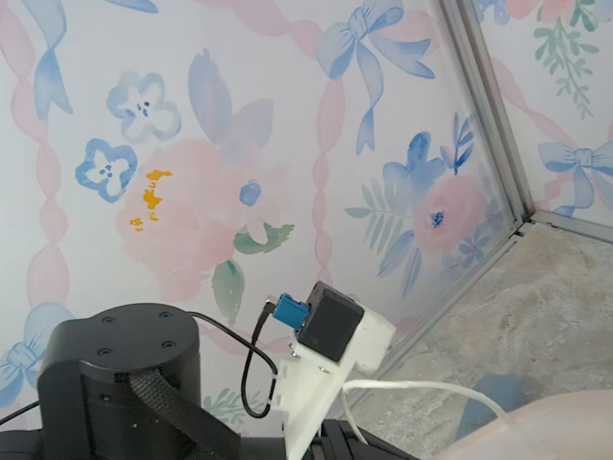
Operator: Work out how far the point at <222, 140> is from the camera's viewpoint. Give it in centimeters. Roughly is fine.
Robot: roughly 53 cm
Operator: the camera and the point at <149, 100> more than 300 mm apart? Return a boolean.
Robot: true
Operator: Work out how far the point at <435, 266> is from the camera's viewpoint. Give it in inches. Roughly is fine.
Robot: roughly 29 in
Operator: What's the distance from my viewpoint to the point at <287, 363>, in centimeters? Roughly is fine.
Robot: roughly 23 cm
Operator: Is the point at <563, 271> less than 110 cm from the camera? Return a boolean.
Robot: true
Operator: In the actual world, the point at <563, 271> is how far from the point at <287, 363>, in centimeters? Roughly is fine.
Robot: roughly 54 cm
